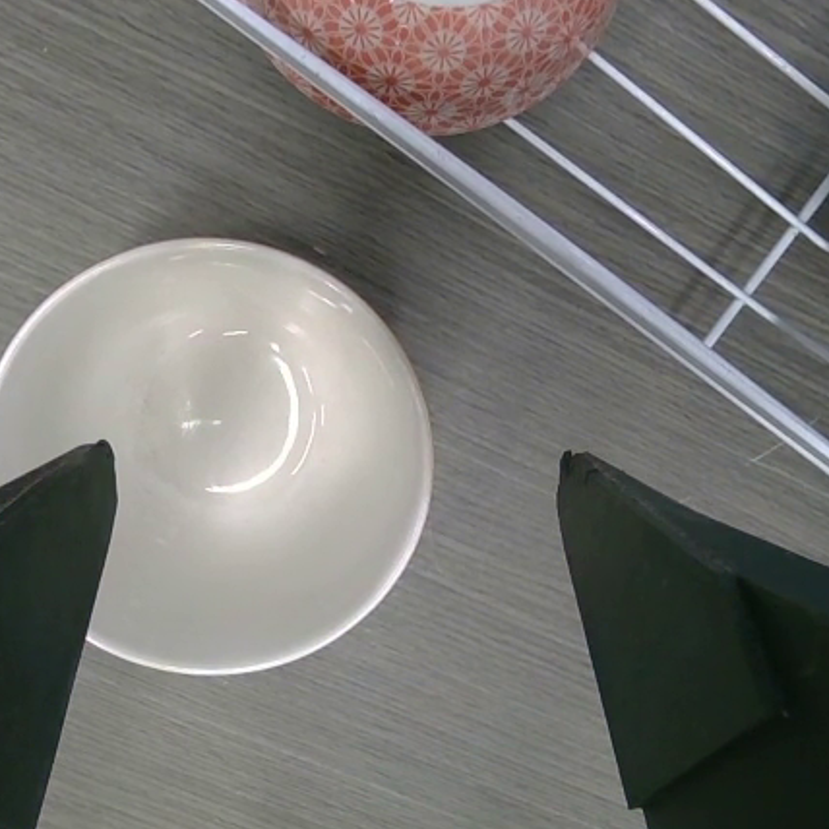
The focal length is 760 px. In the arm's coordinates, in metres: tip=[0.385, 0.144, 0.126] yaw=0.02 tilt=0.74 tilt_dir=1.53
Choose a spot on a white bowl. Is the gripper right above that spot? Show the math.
White bowl: at (210, 415)
Spot straight below the gripper: (322, 393)
Gap right in the picture ≈ -0.037 m
Gap up in the picture ≈ -0.009 m
Picture right, in the arm's axes = (cos(yaw), sin(yaw)) = (cos(0.02), sin(0.02)) = (1.000, 0.020)
Picture up, in the arm's axes = (-sin(yaw), cos(yaw)) = (-0.020, 1.000)
Move = gap right × picture right + gap up × picture up = -0.037 × (1.000, 0.020) + (-0.009) × (-0.020, 1.000) = (-0.037, -0.010) m
Target = tip + move = (0.385, 0.144) + (-0.037, -0.010) = (0.348, 0.134) m
Distance to move = √((-0.037)² + (-0.010)²) = 0.038 m
Lined up (within 0.02 m)? 0.038 ≥ 0.02, so no
